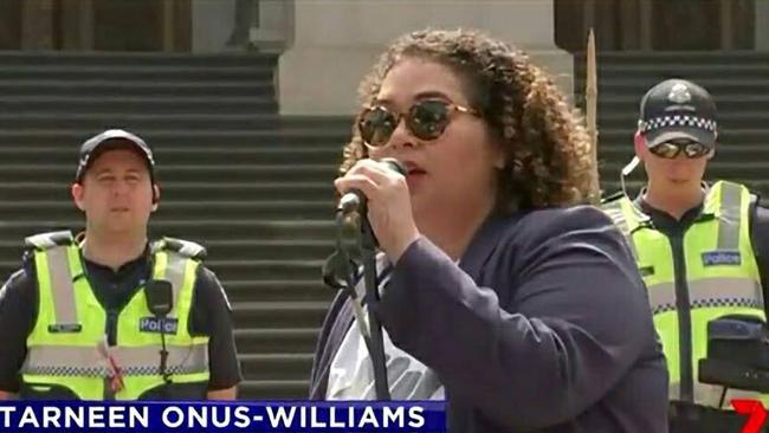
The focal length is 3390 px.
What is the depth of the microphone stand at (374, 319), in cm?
515.7
